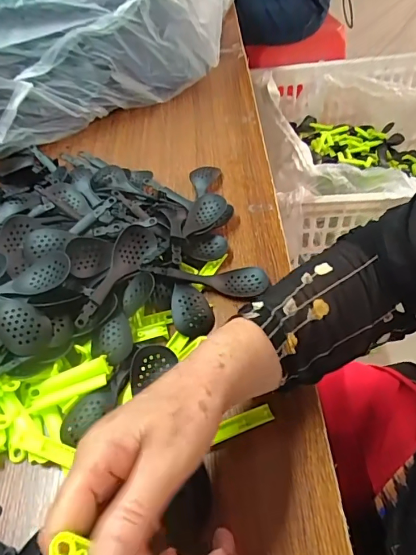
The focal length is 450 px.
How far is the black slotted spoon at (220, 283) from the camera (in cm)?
45.4
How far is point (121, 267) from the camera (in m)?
0.428
